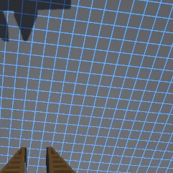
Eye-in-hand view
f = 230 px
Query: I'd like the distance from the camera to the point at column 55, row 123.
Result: 10.7in.
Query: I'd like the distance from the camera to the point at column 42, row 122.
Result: 10.5in.
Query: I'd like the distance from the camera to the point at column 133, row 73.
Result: 10.6in.
